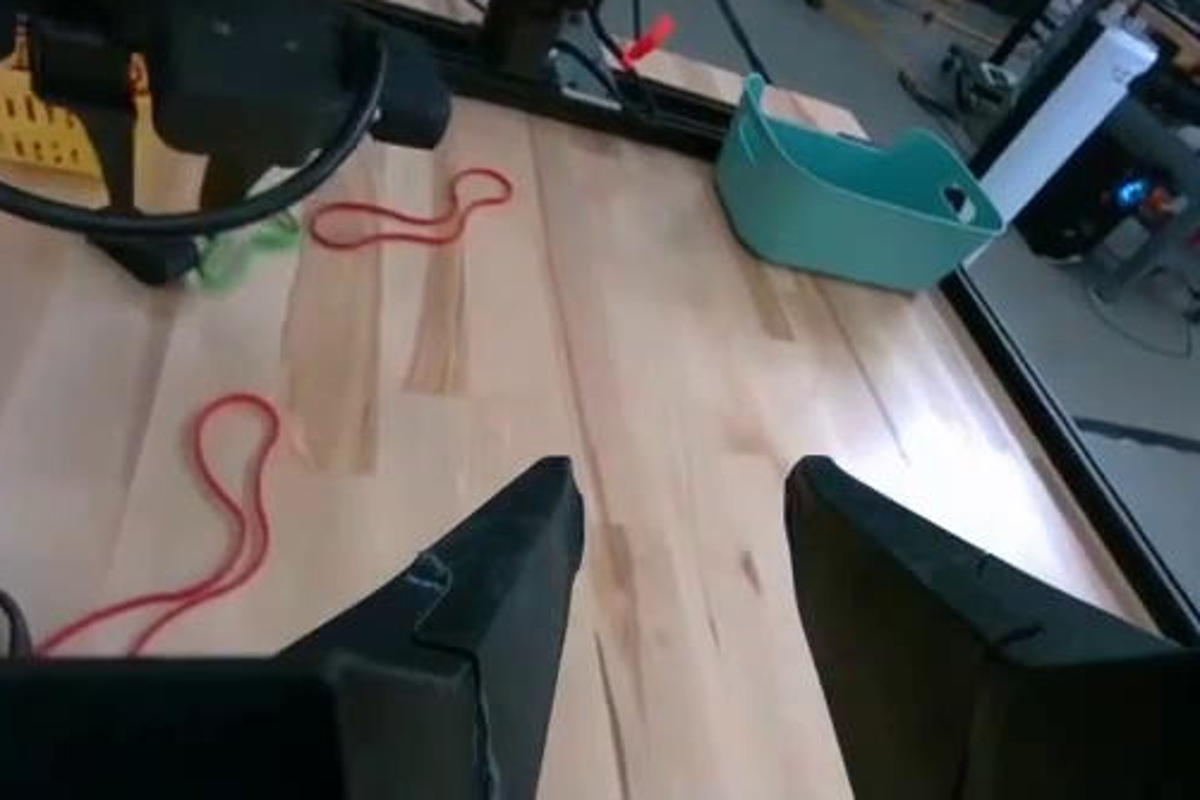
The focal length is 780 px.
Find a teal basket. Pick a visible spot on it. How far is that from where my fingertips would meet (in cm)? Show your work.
Where the fingertips would meet: at (696, 495), depth ≈ 10.9 cm
Teal basket: at (868, 214), depth ≈ 52.5 cm
Forward = object depth − fingertip depth = 52.5 − 10.9 = 41.6 cm
Right of the fingertips ≈ 15.6 cm
Down from the fingertips ≈ -11.8 cm
Distance = √(forward² + right² + down²) = √(41.6² + 15.6² + (-11.8)²) = 46.0 cm
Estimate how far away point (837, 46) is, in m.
3.856
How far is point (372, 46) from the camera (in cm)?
25.9
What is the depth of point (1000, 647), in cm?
6.0
